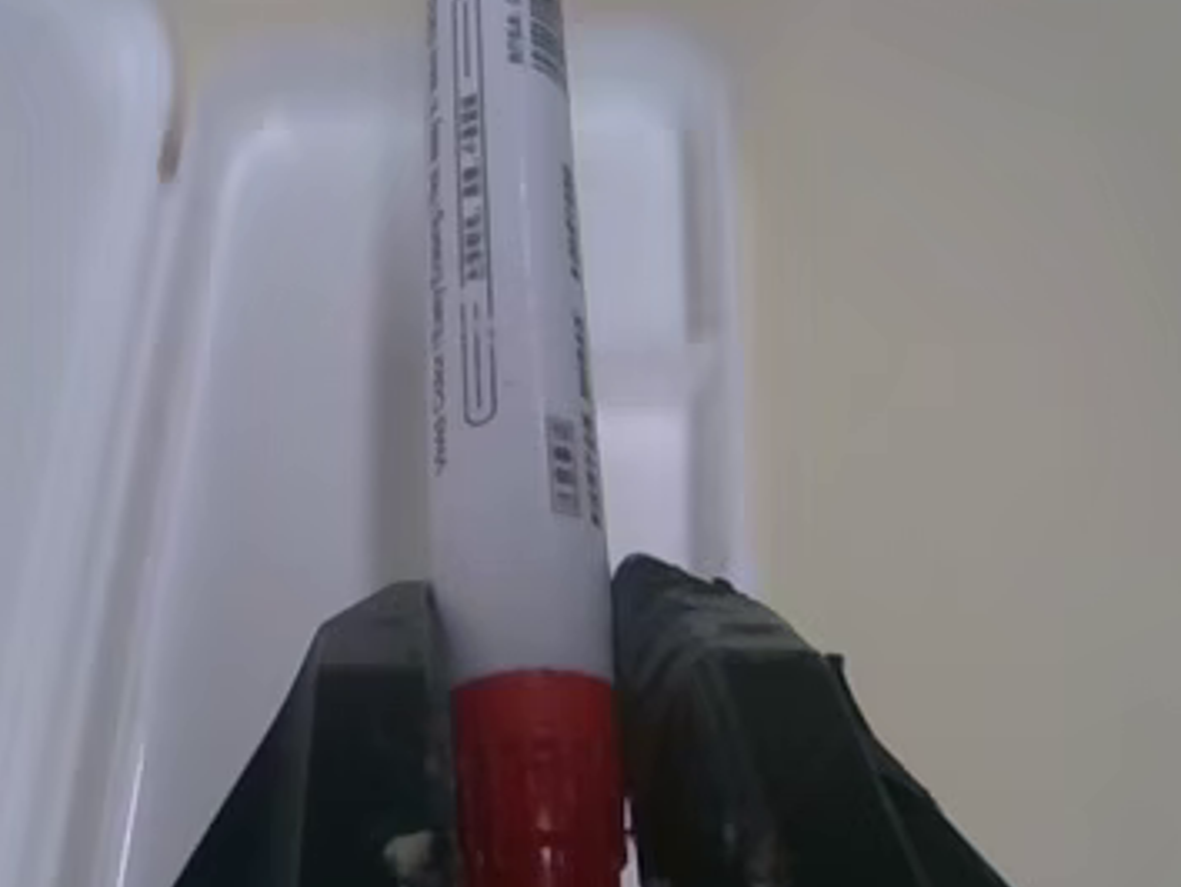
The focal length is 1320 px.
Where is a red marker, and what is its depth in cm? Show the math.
Location: (515, 461)
Endpoints: (432, 511), (599, 499)
Apparent span = sqrt((599 - 432)**2 + (511 - 499)**2) = 167 px
True span ~ 1.3 cm
Distance = focal length * true span / apparent span = 1320 * 1.3 / 167 = 10.3 cm
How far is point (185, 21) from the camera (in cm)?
23.6
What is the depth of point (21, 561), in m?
0.17
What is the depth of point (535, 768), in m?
0.09
